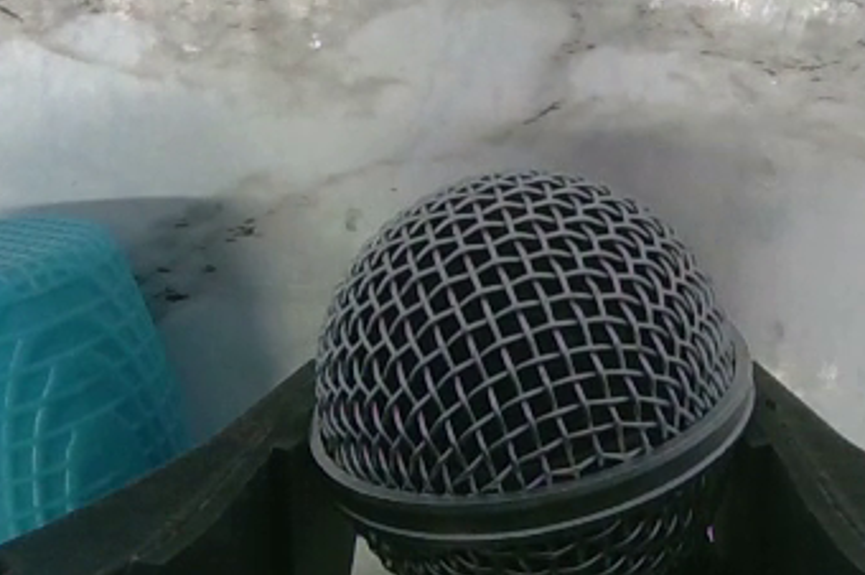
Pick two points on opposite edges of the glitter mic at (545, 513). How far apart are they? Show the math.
True size ~ 3.8 cm
Edge pixels: (349, 513), (713, 513)
Size in pixels = 713 - 349 = 364 px
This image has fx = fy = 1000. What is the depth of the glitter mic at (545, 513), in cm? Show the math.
Depth = focal length * true size / size in pixels = 1000 * 3.8 / 364 = 10.4 cm
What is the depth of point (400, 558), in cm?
10.4
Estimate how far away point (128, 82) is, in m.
0.141
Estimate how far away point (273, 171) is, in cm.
14.5
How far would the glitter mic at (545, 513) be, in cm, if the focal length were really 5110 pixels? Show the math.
Depth = focal length * true size / size in pixels = 5110 * 3.8 / 364 = 53.3 cm
